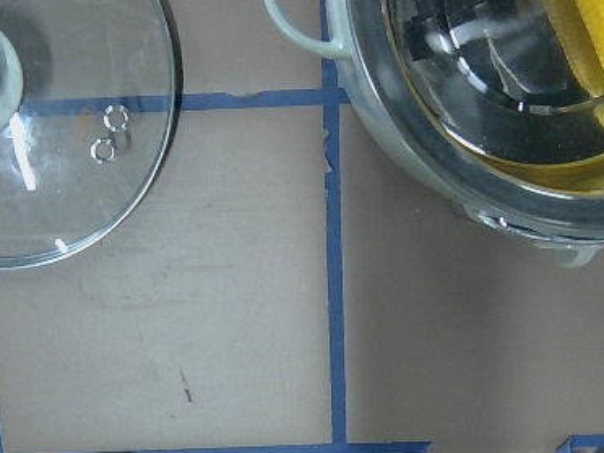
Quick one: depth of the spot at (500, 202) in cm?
32.2

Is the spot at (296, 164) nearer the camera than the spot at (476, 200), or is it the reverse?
spot at (476, 200)

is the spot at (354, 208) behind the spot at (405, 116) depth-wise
Yes.

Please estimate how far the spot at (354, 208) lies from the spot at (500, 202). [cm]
16.2

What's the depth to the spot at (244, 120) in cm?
47.1

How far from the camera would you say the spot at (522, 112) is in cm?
42.3

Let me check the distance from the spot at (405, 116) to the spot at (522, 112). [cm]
13.6

